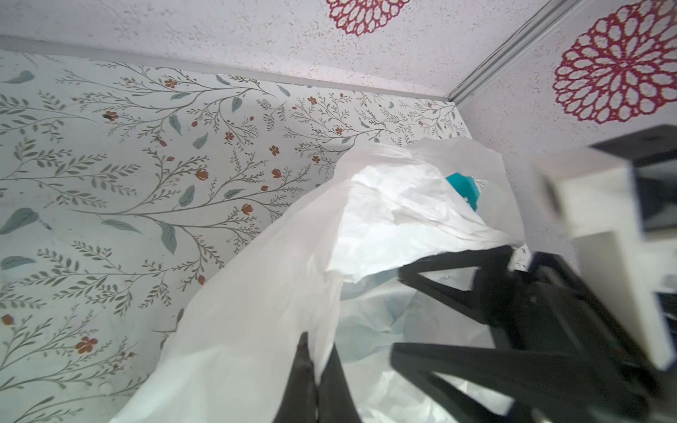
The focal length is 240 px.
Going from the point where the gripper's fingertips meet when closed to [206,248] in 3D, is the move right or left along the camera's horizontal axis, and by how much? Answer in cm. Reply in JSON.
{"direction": "left", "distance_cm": 13.8}

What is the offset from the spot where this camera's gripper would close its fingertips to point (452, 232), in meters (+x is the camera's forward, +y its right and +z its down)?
(0.049, 0.082, -0.038)

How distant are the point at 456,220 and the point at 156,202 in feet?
1.041

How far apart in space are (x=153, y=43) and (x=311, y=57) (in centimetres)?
26.8

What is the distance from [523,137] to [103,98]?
0.887m

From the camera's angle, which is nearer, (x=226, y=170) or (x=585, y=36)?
(x=226, y=170)

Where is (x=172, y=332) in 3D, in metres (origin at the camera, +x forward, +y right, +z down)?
(0.253, -0.155, 0.122)

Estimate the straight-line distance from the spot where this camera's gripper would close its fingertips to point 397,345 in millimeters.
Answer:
58

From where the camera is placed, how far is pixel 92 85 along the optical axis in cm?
30.7

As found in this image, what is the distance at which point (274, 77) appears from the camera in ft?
1.508

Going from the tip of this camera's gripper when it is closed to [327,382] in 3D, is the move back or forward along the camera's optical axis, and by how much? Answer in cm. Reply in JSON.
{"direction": "back", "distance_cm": 2.4}

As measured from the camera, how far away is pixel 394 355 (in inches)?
5.03

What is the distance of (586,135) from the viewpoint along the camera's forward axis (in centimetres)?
53.3

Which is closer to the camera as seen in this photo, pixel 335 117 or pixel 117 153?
pixel 117 153

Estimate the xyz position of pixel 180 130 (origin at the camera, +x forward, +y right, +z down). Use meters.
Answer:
(0.334, -0.193, -0.104)

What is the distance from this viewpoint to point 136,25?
0.337 metres

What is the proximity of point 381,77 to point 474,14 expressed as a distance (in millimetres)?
213

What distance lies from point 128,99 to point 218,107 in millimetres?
113

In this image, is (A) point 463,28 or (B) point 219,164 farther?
(A) point 463,28

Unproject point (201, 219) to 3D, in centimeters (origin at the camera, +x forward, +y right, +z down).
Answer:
(30.4, -15.0, 1.2)

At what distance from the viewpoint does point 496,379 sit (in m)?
0.103

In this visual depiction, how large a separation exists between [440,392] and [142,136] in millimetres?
391

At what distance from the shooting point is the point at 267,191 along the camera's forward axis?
355 mm

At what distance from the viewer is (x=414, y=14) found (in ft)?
1.522

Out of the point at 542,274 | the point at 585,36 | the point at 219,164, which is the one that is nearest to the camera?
the point at 542,274

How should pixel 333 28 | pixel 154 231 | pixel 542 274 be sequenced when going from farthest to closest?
1. pixel 333 28
2. pixel 154 231
3. pixel 542 274

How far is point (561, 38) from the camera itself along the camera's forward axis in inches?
21.47
